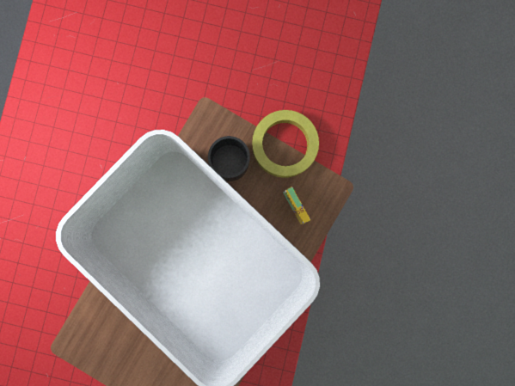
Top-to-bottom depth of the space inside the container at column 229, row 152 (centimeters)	5.9
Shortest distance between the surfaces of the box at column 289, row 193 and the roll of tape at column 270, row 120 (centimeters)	1.9
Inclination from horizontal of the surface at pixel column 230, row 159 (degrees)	0
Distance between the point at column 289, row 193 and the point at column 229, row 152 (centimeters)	12.5
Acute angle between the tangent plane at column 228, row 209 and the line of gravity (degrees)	90
